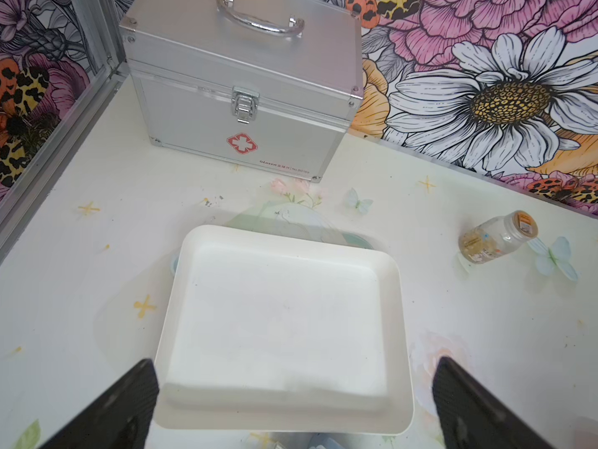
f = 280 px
1. Tell me: pixel [28, 260] or pixel [433, 53], which is nearer the camera?
pixel [28, 260]
2. Which has the larger distance to the camera, pixel [521, 24] or pixel [215, 61]?
pixel [521, 24]
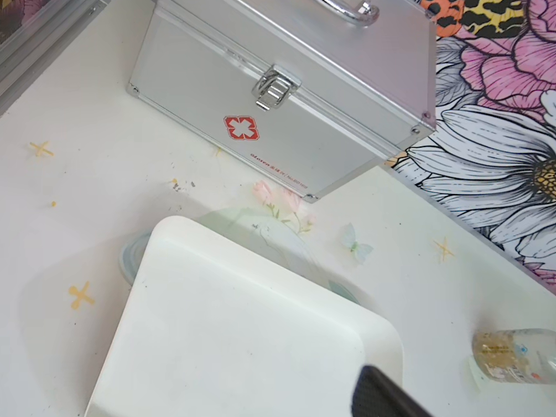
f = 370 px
3. Tell me: pixel [326, 122] or pixel [33, 261], which is nearer the camera?
pixel [33, 261]
4. Which has the larger distance to the camera, pixel [329, 403] or pixel [510, 355]?
pixel [510, 355]
